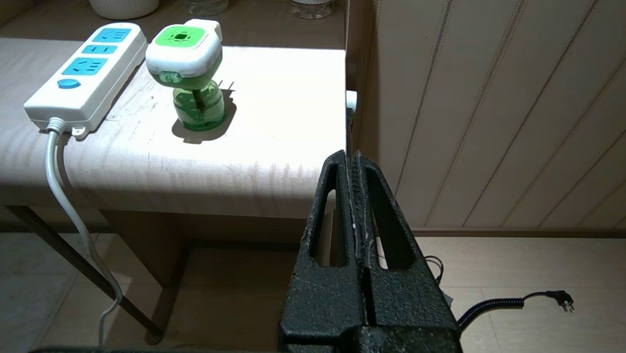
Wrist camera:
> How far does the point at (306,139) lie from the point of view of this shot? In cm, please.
27.9 cm.
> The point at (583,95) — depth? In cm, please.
62.2 cm.
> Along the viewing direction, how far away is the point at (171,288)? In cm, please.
93.0 cm.
